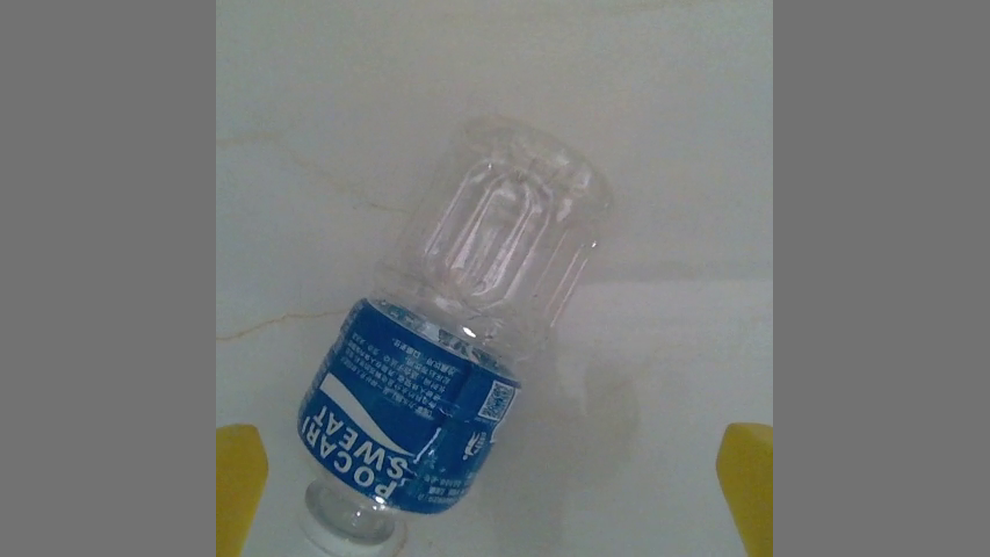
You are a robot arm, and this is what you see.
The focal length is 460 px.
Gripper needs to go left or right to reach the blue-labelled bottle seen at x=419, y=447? Confirmed: left.
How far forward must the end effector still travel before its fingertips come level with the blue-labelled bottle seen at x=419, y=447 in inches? 1.0 inches ahead.
